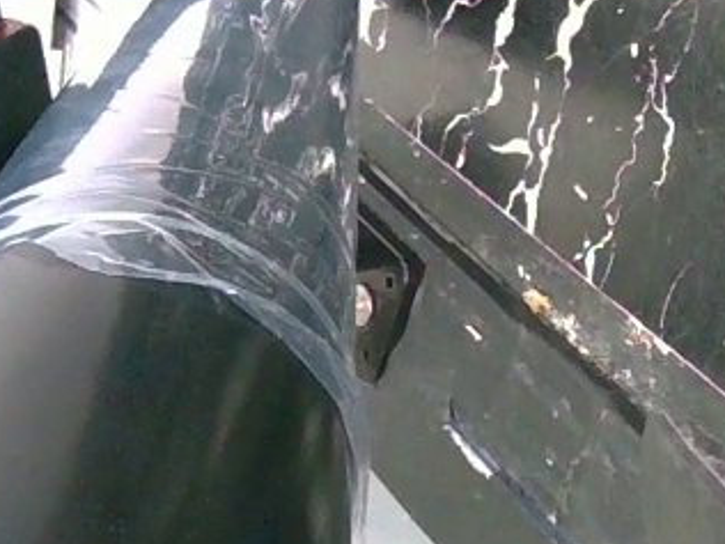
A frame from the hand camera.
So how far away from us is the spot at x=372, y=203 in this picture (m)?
0.464 m
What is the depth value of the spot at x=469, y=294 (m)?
0.420 m
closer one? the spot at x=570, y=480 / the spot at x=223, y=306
The spot at x=223, y=306
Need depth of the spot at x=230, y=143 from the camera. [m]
0.156 m
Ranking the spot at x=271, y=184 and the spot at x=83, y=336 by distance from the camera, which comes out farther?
The spot at x=271, y=184
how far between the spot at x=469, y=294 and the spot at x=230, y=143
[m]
0.274 m
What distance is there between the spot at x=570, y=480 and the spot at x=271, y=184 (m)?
0.264 m
